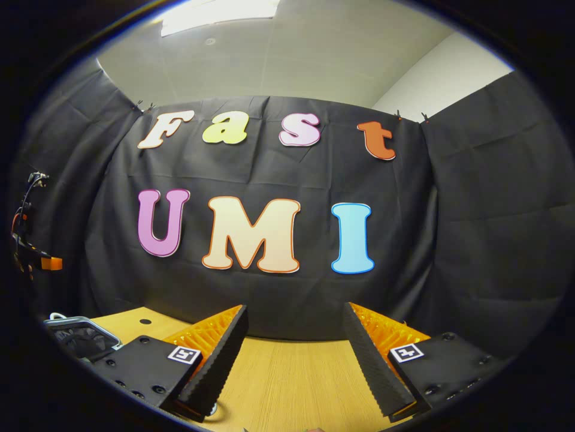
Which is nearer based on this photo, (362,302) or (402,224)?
(362,302)

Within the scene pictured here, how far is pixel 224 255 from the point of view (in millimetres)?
661

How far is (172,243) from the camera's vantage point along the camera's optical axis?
64.9 centimetres

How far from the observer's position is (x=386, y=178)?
31.67 inches

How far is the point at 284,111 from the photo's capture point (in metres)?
0.895

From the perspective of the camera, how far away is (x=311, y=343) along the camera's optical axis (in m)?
0.596

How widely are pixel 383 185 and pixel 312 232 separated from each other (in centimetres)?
42.2

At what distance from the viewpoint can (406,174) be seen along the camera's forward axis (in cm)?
81.7

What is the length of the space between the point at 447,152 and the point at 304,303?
3.764 ft

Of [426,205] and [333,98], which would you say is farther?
[333,98]

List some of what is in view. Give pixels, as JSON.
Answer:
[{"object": "wooden table", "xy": [297, 372]}, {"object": "suitcase", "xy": [78, 336]}]

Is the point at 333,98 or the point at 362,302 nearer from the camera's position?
the point at 362,302

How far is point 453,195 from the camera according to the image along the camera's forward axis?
0.692 m

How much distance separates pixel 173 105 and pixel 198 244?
1.102 metres

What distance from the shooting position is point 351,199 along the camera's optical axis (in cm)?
76.2

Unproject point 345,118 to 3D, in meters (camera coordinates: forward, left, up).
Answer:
(0.907, -0.314, 0.620)

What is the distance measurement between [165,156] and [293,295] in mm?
929

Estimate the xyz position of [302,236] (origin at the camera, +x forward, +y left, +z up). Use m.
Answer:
(0.703, -0.056, -0.087)
